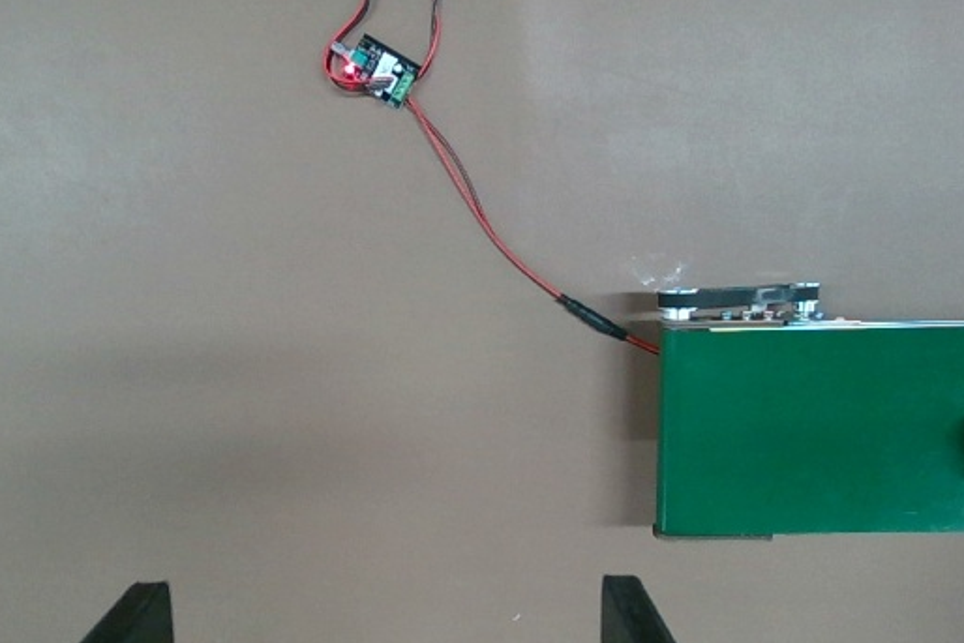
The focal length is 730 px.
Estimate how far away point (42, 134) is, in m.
0.56
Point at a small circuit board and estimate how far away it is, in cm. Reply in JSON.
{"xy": [370, 59], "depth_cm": 53.2}
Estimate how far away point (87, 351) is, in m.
0.58
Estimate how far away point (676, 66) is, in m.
0.54
